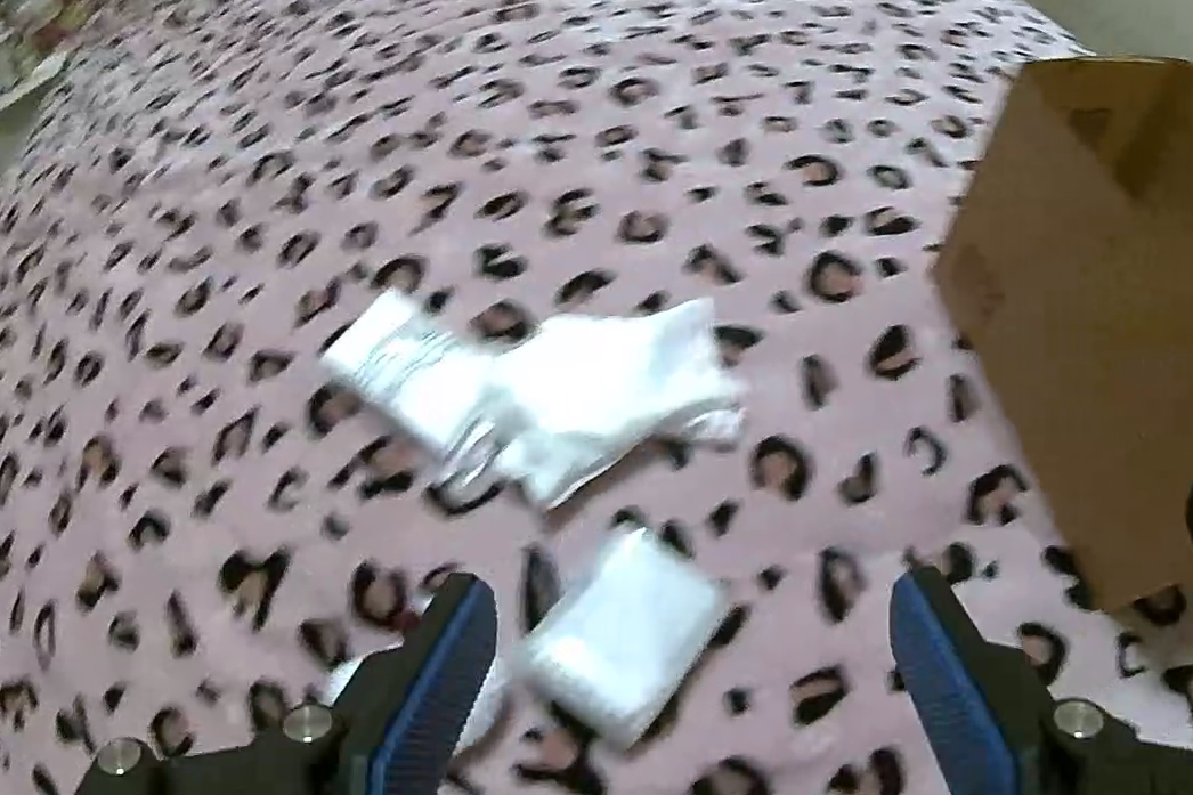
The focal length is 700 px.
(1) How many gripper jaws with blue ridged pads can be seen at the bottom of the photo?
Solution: Two
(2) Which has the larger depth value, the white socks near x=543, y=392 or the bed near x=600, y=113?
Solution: The bed
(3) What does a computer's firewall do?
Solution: It monitors network traffic and blocks connections that its rules do not allow.
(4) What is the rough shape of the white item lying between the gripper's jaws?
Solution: Roughly rectangular
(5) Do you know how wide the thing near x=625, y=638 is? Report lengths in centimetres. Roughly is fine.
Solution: 6 centimeters
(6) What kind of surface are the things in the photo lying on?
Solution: They are lying on a pink fabric with a dark leopard-spot print.
